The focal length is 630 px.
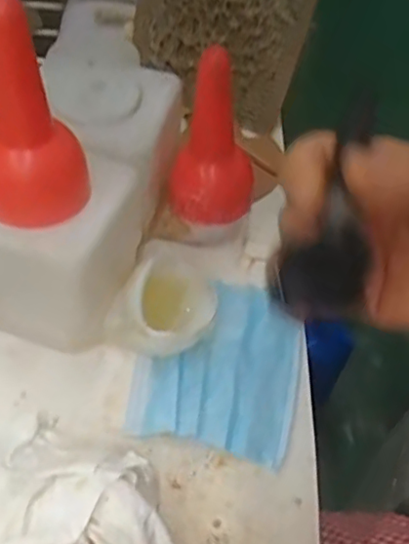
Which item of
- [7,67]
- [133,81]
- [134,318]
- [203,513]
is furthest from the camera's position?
[133,81]

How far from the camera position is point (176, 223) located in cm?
53.3

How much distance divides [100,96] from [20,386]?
0.747ft

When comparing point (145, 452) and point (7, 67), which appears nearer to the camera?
point (7, 67)

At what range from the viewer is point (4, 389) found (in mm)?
452

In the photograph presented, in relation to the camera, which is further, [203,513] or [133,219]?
[133,219]

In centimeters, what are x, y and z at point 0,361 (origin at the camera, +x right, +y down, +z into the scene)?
(-15.6, 6.8, 46.8)

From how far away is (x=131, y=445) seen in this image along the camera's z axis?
1.400 feet

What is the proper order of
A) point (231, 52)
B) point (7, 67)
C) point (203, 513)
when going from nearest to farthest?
point (7, 67), point (203, 513), point (231, 52)

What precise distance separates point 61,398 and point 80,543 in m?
0.129

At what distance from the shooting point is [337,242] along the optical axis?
21.2 centimetres

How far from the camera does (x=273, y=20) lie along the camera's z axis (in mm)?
588

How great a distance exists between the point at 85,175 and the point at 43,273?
7.1 centimetres

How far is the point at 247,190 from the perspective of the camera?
0.516 meters

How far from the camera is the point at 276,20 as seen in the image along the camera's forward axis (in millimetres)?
587

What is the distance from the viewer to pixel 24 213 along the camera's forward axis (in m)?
0.403

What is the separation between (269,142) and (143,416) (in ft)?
1.008

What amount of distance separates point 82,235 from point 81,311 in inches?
2.22

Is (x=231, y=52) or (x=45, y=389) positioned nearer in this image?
(x=45, y=389)

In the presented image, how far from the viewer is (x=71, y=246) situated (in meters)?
0.405

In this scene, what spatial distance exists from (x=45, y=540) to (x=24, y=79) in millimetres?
261

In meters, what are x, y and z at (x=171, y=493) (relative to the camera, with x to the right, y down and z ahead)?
(-0.022, 0.149, 0.410)

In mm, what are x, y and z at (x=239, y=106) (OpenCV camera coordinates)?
(34, -164, 638)
